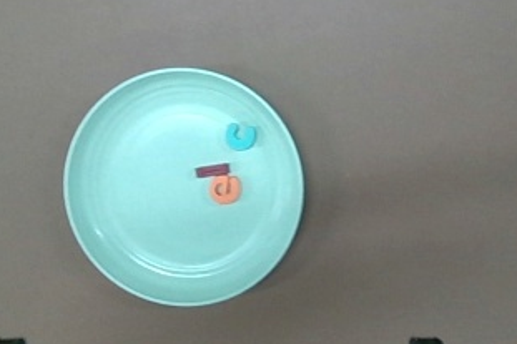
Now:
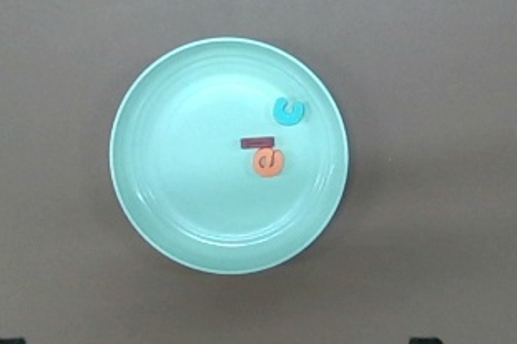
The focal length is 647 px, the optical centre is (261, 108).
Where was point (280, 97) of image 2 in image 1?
[230, 123]
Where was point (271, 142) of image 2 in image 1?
[226, 168]
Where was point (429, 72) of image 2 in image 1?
[379, 84]
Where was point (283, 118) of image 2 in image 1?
[236, 144]
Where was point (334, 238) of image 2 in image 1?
[300, 260]
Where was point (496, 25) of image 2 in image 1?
[441, 31]
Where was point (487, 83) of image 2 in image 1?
[439, 90]
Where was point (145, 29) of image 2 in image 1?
[91, 66]
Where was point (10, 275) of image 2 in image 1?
out of view
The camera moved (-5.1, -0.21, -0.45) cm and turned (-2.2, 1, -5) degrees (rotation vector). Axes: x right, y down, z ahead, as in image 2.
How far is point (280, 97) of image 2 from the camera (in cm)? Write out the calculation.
Match in image 1: (230, 123)
Lens distortion: small
With the camera's turn undone = (230, 123) rotated by (2.2, -1, 5) degrees = (219, 95)
Disparity in x = 219 - 280 = -61 px
Pixels from centre = 219 - 261 = -42 px
Depth = (focal length * move right - pixels from centre * move ahead) / disparity = (647 * (-5.1) - (-42) * (-0.45)) / (-61) = (-3299.7 - 18.9) / (-61) = -3318.6 / (-61) = 54.4 cm
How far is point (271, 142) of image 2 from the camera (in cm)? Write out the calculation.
Match in image 1: (226, 168)
Lens distortion: small
With the camera's turn undone = (226, 168) rotated by (2.2, -1, 5) degrees = (211, 139)
Disparity in x = 211 - 271 = -60 px
Pixels from centre = 211 - 261 = -50 px
Depth = (focal length * move right - pixels from centre * move ahead) / disparity = (647 * (-5.1) - (-50) * (-0.45)) / (-60) = (-3299.7 - 22.5) / (-60) = -3322.2 / (-60) = 55.4 cm
